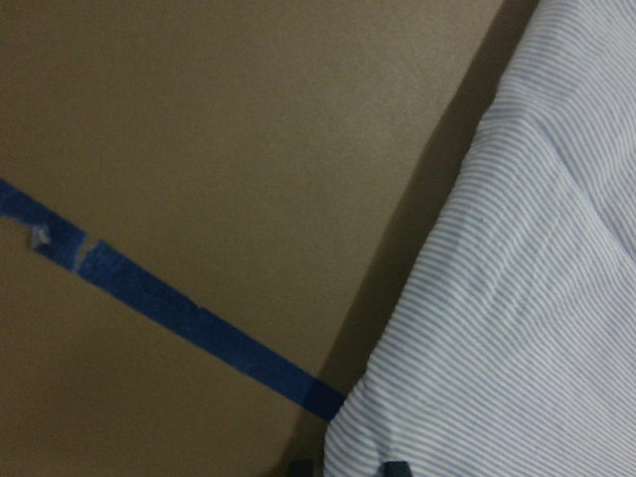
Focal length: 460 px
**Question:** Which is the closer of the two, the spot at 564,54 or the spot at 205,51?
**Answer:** the spot at 205,51

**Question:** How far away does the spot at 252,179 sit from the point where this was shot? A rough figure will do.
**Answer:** ~5 in

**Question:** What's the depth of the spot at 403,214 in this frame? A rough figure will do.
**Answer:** ~6 in

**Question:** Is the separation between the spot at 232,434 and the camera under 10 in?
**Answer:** yes

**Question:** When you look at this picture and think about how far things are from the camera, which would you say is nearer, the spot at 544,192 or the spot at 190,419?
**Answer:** the spot at 190,419

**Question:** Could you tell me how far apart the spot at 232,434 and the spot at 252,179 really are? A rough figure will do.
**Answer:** ~3 in

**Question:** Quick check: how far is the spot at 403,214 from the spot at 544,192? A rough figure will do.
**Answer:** ~2 in

